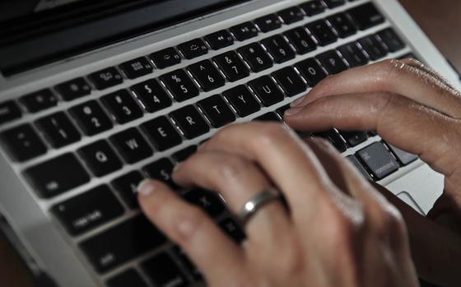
the number key at [90, 118] how wide
Give it in mm. Use a full sentence.
Side to side, the width of the number key at [90, 118] is about 16 millimetres.
I'm curious how long the silver ring at [258, 203] is. Give it in mm. Use a full sentence.
The true length of the silver ring at [258, 203], not its pixel size, is 20 millimetres.
What's the distance between the black keyboard key at [122, 243] and the silver ring at [258, 203] (mm)? Use a full sentence.
Measured point to point, the black keyboard key at [122, 243] and the silver ring at [258, 203] are 69 millimetres apart.
Please report the distance between the lens and the number key at [90, 118]. Give it in mm. Use a full sentence.
The number key at [90, 118] has a depth from the camera of 408 millimetres.
